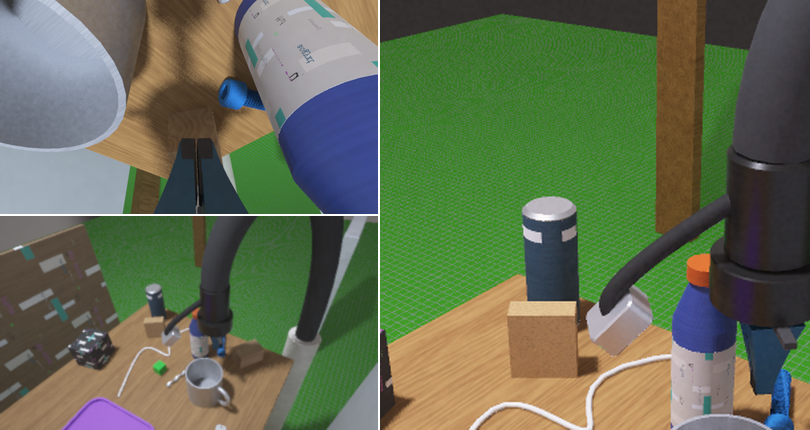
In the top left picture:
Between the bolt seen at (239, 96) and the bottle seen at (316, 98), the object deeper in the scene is the bolt.
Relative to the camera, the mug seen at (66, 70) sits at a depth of 149 millimeters.
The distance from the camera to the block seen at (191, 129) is 199 millimeters.
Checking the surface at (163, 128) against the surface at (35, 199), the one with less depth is the surface at (163, 128).
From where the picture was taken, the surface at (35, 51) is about 143 millimeters away.
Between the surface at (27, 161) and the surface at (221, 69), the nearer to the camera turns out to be the surface at (221, 69).
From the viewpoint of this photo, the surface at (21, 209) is 312 millimeters away.
